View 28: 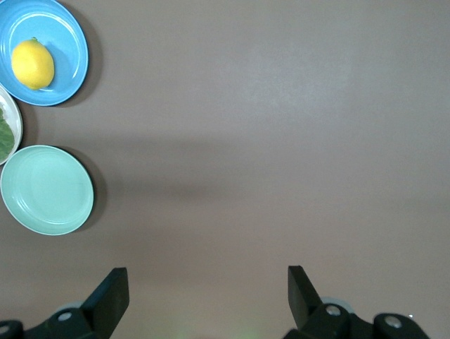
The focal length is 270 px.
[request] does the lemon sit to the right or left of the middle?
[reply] left
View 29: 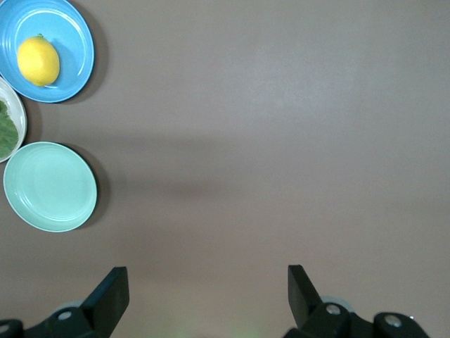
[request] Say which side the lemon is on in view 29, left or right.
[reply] left
